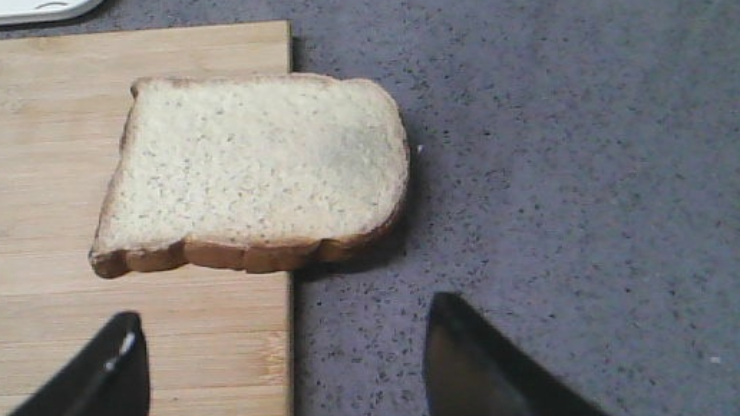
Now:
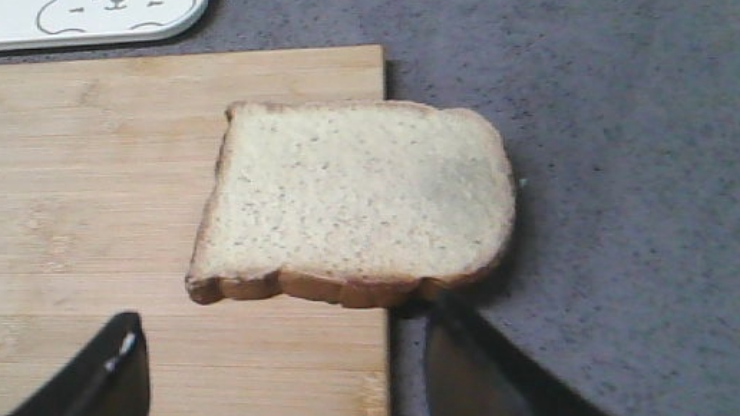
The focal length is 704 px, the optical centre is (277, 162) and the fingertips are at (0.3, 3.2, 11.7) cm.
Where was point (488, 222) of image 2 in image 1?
[383, 184]
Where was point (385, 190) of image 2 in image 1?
[287, 158]
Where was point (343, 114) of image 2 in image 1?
[248, 87]
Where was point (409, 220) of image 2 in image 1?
[310, 186]
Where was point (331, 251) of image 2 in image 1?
[235, 219]
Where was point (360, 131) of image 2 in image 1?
[264, 103]
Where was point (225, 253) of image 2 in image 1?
[130, 226]
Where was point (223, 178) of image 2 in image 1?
[128, 154]
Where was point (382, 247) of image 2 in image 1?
[284, 213]
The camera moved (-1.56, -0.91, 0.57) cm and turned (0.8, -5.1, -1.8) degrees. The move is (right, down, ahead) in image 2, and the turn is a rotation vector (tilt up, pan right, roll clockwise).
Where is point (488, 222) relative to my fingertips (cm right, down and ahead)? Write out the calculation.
Match in image 1: (383, 184)
Lens distortion: small
With the camera's turn undone = (383, 184) rotated by (-0.8, 5.1, 1.8) degrees = (447, 199)
Parallax in x = 447 − 488 = -41 px
Pixels from centre = 447 − 277 = 170 px
Depth = (focal length × move right − pixels from centre × move ahead) / parallax = (704 × (-1.56) − 170 × 0.57) / (-41) = (-1098.24 − 96.9) / (-41) = -1195.14 / (-41) = 29.1 cm
Right of the camera = (x − centre x) × depth / focal length = (488 − 277) × 29.1 / 704 = 8.7 cm
Down from the camera = (y − centre y) × depth / focal length = (222 − 162) × 29.1 / 704 = 2.5 cm
From the fingertips = (right, down, depth) − fingertips = (8.7, 2.5, 29.1) − (0.3, 3.2, 11.7) = (8.4, -0.7, 17.4) cm
Between the fingers? no
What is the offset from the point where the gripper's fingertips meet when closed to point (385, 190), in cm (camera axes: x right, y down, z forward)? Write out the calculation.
Match in image 1: (287, 158)
Lens distortion: small
With the camera's turn undone = (287, 158) rotated by (-0.8, 5.1, 1.8) degrees = (350, 169)
Parallax in x = 350 − 385 = -35 px
Pixels from centre = 350 − 277 = 73 px
Depth = (focal length × move right − pixels from centre × move ahead) / parallax = (704 × (-1.56) − 73 × 0.57) / (-35) = (-1098.24 − 41.61) / (-35) = -1139.85 / (-35) = 32.6 cm
Right of the camera = (x − centre x) × depth / focal length = (385 − 277) × 32.6 / 704 = 5.0 cm
Down from the camera = (y − centre y) × depth / focal length = (190 − 162) × 32.6 / 704 = 1.3 cm
From the fingertips = (right, down, depth) − fingertips = (5.0, 1.3, 32.6) − (0.3, 3.2, 11.7) = (4.7, -1.9, 20.9) cm
Between the fingers? no
